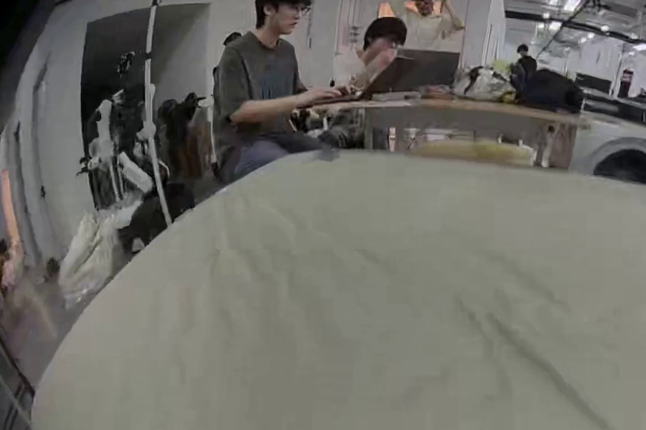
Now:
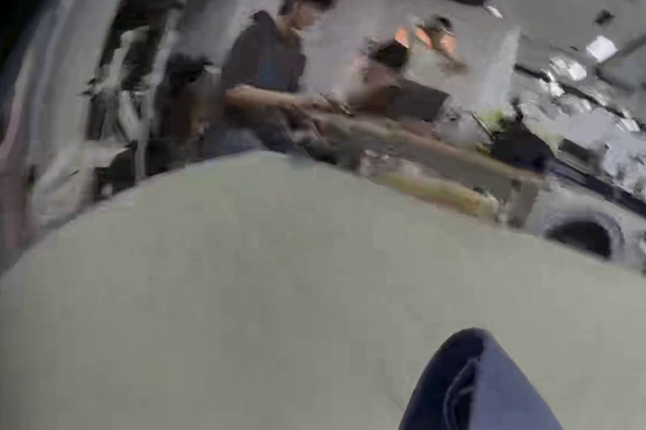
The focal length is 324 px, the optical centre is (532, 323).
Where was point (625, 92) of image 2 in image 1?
[627, 16]
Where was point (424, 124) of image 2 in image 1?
[443, 88]
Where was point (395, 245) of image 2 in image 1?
[456, 210]
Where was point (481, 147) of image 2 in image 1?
[506, 97]
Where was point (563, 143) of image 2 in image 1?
[578, 78]
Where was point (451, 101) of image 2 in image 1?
[462, 60]
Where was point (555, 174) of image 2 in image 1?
[588, 109]
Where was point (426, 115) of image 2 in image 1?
[442, 79]
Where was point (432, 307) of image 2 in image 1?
[516, 263]
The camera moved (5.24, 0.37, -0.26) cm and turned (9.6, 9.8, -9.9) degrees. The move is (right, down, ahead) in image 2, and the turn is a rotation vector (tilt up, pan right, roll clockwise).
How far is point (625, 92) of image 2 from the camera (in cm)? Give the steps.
In image 1: (627, 16)
Lens distortion: too large to triangulate
Depth by eye ≈ 670.8 cm
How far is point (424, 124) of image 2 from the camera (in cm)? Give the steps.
In image 1: (443, 88)
Lens distortion: too large to triangulate
Depth by eye ≈ 117.3 cm
